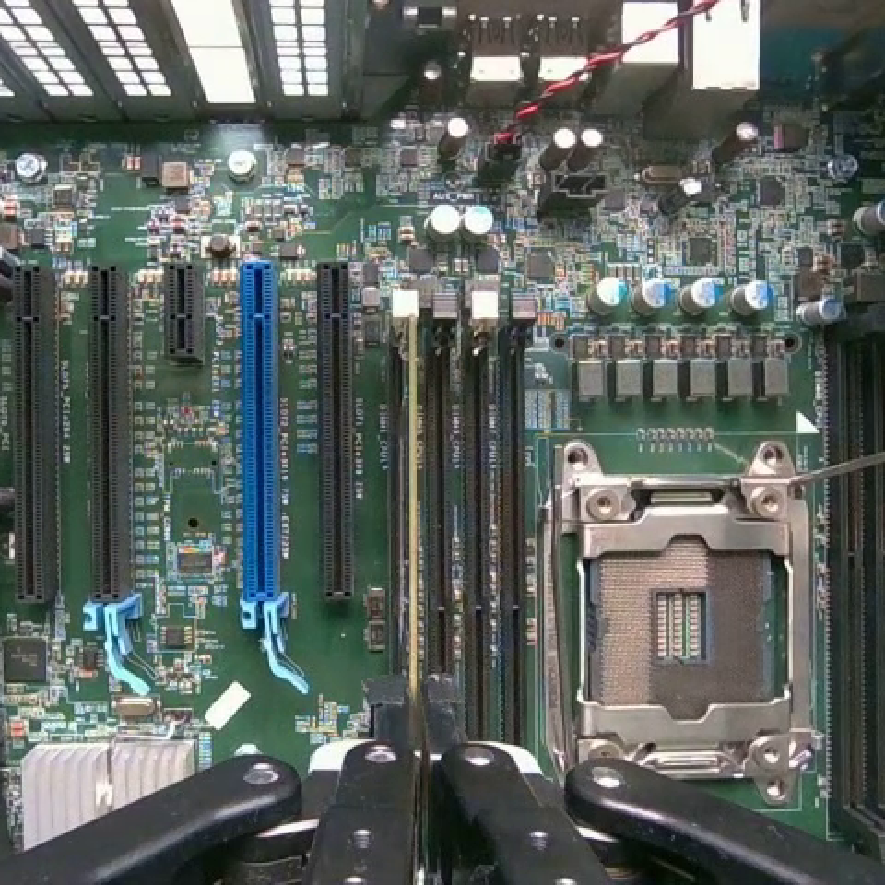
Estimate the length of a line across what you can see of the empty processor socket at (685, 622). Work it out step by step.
Physical size ≈ 6.8 cm
Edges: (574, 622), (810, 622)
Apparent size = 810 − 574 = 236 px
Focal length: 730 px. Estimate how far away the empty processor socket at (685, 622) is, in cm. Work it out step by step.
Distance from the camera = focal length × physical size / apparent size = 730 × 6.8 / 236 = 21.0 cm
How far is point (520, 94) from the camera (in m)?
0.20
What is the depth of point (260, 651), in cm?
20.3
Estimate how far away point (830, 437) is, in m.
0.21
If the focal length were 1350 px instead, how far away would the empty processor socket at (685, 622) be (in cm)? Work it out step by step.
Distance from the camera = focal length × physical size / apparent size = 1350 × 6.8 / 236 = 38.9 cm
